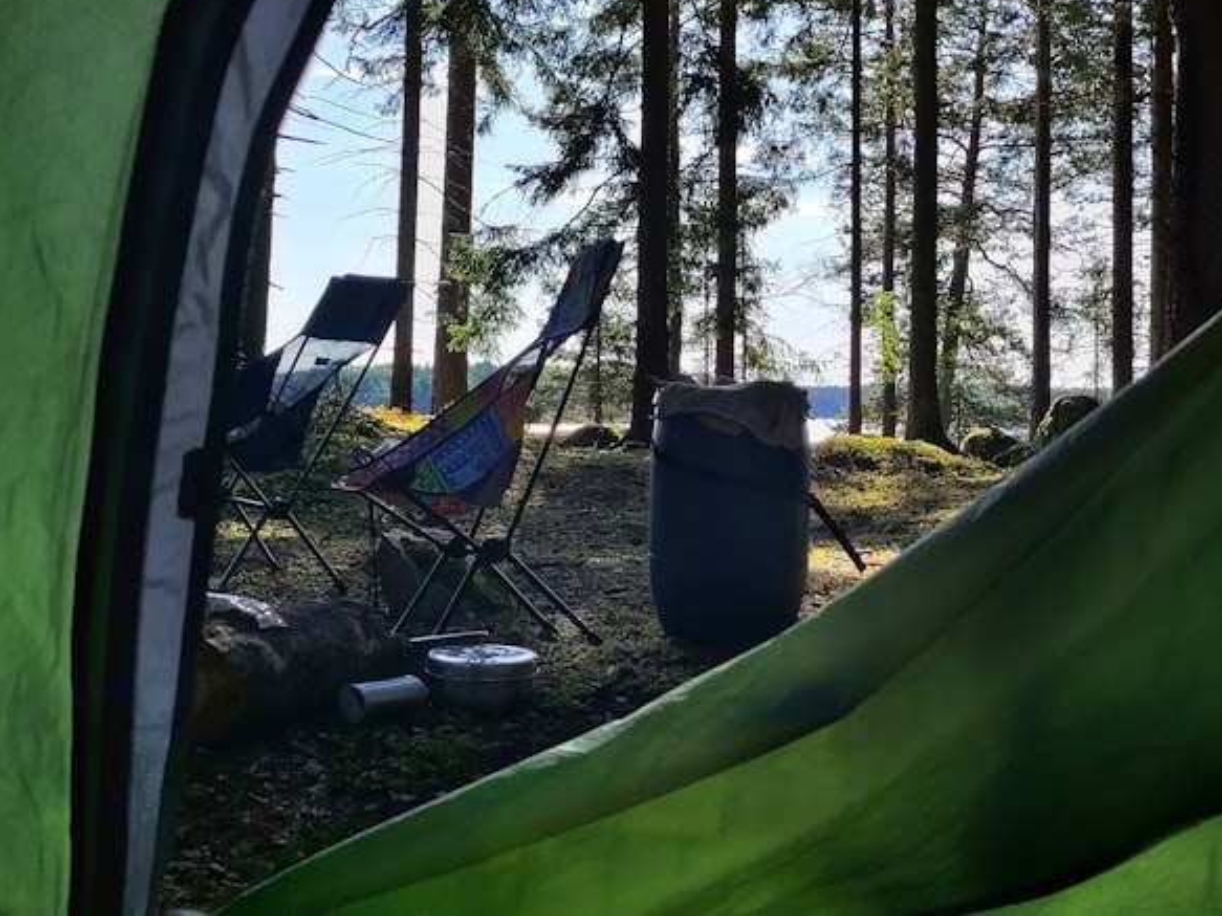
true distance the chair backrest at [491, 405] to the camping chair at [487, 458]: 0.12 m
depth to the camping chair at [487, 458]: 3.84 m
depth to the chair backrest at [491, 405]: 3.87 m
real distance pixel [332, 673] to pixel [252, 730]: 0.20 m
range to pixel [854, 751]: 1.84 m
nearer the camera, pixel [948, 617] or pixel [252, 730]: Pixel [948, 617]
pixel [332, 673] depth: 3.27 m
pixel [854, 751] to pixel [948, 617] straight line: 0.18 m
